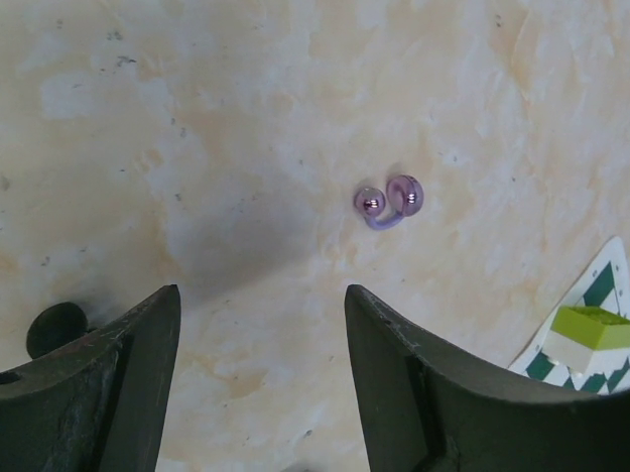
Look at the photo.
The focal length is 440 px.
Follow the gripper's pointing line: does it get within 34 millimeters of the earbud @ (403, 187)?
Nope.

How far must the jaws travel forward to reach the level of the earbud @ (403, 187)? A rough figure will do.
57 millimeters.

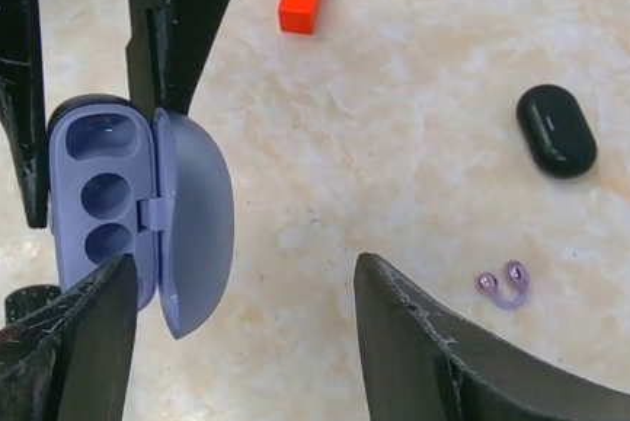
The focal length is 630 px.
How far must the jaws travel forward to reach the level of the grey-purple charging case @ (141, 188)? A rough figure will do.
25 millimeters.

